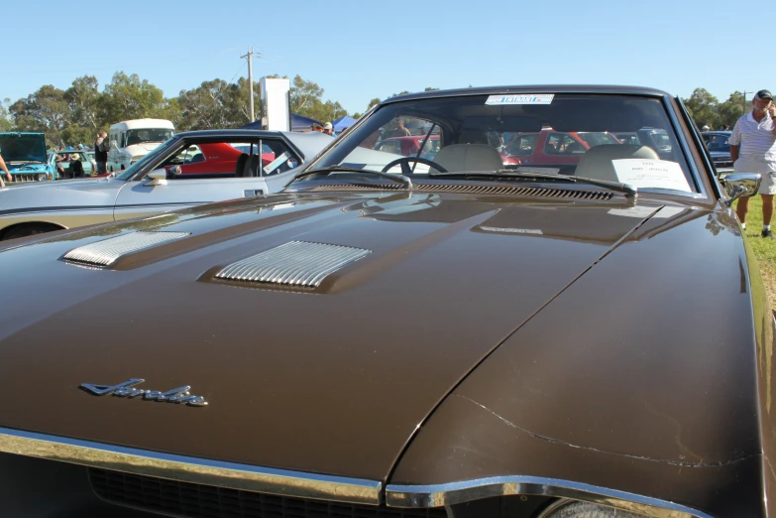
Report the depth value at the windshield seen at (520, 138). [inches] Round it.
163 inches
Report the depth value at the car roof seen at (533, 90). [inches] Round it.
148 inches
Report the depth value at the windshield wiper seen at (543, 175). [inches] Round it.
136 inches
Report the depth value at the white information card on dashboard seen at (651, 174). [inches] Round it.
135 inches
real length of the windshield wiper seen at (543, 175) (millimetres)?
677 millimetres
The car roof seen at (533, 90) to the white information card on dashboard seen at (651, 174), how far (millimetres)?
592 millimetres
